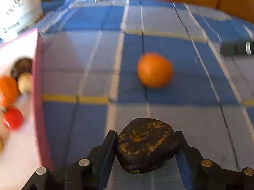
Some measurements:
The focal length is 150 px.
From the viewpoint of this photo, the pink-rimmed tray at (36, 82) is 13.9 cm away.
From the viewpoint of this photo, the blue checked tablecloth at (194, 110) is 16.6 cm away.
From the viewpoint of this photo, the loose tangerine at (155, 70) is 15.6 cm away.
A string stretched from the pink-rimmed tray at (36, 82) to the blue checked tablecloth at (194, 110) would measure 19.0 cm.
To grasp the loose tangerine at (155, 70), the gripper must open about 4.1 cm.
